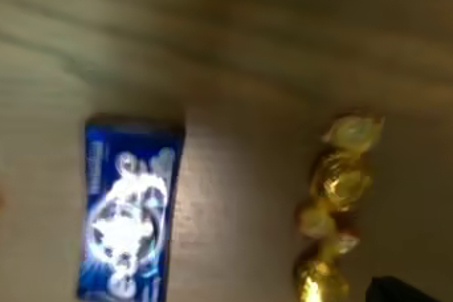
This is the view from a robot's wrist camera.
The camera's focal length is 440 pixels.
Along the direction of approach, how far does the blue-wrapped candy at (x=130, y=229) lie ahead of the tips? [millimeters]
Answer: 63 millimeters
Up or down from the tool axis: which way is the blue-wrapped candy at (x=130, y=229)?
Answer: Down
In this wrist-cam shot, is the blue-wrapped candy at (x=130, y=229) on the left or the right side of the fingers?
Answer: Left
